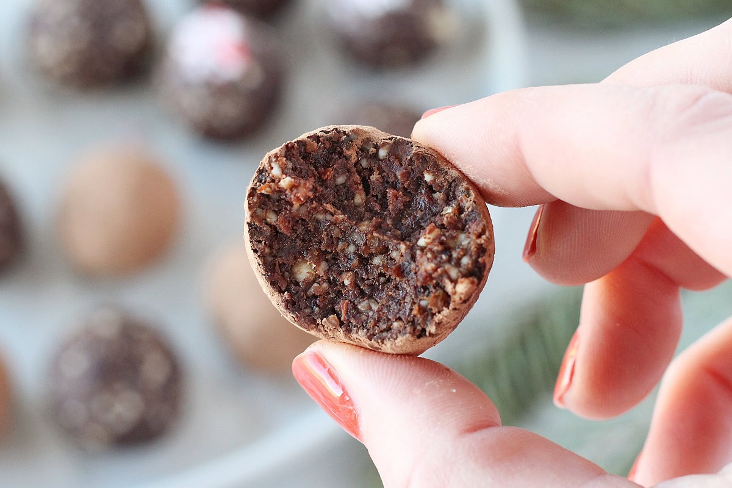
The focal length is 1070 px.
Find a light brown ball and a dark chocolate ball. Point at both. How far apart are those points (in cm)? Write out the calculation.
Light brown ball: pixel (249, 314), depth ≈ 24.6 cm
Dark chocolate ball: pixel (114, 382), depth ≈ 23.4 cm
Difference in the image plane ≈ 3.2 cm
Depth difference = 24.6 - 23.4 = 1.2 cm
Straight-line distance = sqrt(difference in the image plane^2 + depth difference^2) = sqrt(3.2^2 + 1.2^2) = 3.4 cm
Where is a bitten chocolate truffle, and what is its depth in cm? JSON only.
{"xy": [367, 238], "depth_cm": 15.2}
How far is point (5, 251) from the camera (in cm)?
25.1
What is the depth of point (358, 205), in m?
0.155
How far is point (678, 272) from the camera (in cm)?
18.7
